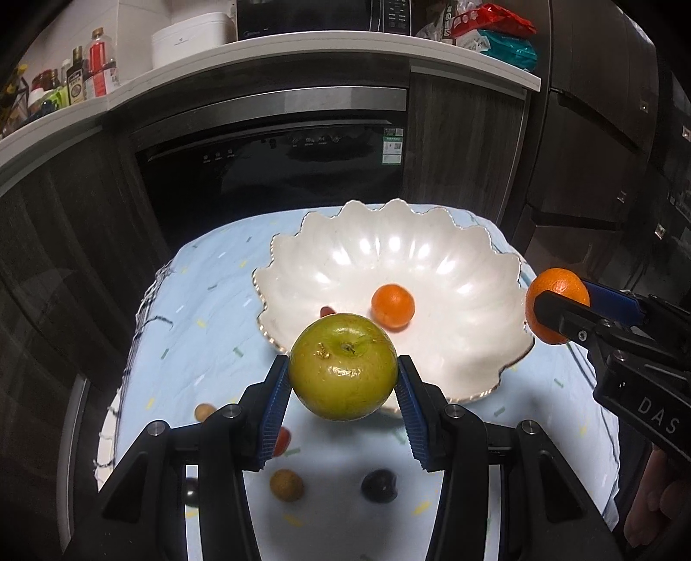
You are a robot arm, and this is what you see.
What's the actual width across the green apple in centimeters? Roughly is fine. The green apple: about 4 cm.
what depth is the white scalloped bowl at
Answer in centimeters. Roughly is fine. Roughly 26 cm from the viewpoint.
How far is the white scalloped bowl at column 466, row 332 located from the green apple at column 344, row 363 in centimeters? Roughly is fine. Straight line: 21 cm.
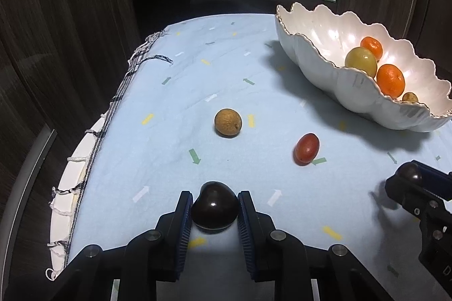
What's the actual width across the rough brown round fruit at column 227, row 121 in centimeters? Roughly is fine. The rough brown round fruit at column 227, row 121: about 2 cm.
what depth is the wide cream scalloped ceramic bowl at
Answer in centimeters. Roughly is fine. Roughly 27 cm from the viewpoint.
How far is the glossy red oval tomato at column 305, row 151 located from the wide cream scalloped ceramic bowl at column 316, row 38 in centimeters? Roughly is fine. Straight line: 24 cm.
